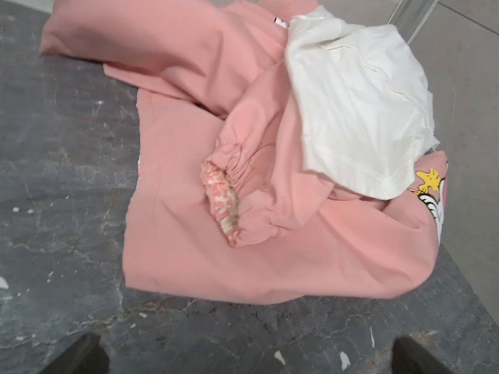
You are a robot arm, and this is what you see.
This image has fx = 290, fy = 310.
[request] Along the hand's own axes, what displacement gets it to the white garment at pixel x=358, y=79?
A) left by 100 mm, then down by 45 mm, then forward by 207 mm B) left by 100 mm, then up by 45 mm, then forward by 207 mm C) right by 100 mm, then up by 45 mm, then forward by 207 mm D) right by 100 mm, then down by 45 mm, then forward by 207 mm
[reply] C
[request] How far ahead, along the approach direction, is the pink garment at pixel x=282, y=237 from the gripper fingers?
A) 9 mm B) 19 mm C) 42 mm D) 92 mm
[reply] D
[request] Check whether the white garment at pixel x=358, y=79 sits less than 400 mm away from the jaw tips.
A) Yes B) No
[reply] A
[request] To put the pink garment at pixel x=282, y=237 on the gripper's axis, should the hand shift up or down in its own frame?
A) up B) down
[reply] B
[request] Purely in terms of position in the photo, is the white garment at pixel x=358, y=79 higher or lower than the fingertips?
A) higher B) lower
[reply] A
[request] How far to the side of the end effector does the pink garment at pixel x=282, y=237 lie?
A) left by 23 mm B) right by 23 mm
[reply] B
